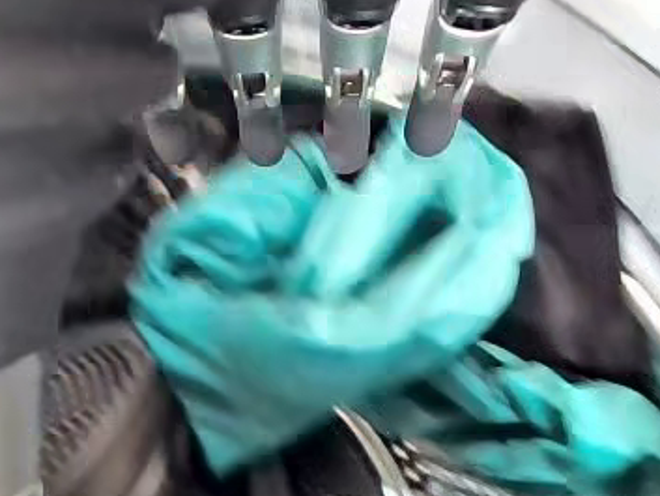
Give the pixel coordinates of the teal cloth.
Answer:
[330, 285]

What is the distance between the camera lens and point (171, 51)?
0.068 meters

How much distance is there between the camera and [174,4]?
0.217ft

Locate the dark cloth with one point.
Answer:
(561,268)

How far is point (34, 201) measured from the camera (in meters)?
0.060

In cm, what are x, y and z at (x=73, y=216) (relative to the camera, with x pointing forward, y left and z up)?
(6.5, 2.8, 0.3)

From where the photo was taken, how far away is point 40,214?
0.062m

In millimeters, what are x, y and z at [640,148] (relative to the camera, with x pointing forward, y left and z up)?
(256, -126, 39)

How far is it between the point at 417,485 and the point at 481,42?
0.122 m

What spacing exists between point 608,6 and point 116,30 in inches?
10.62

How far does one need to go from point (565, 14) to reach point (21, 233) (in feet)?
0.876

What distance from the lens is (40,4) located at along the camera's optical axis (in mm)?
53

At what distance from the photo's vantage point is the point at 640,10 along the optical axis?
0.908 ft

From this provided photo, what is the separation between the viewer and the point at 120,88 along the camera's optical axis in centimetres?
6.2

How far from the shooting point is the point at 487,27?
4.53 inches
